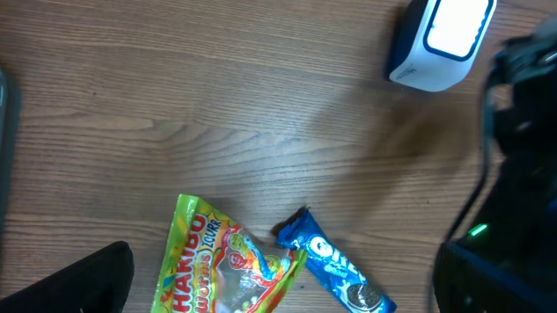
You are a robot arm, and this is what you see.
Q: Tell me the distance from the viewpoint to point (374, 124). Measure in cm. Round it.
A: Roughly 40 cm from the viewpoint.
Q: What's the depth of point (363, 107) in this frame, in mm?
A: It's 402 mm away.
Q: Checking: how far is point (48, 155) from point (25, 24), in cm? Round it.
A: It comes to 15 cm.
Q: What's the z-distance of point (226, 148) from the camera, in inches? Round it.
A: 14 in.
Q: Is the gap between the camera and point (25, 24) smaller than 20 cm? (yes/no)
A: no
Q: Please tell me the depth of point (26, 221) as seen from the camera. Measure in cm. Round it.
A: Approximately 32 cm.
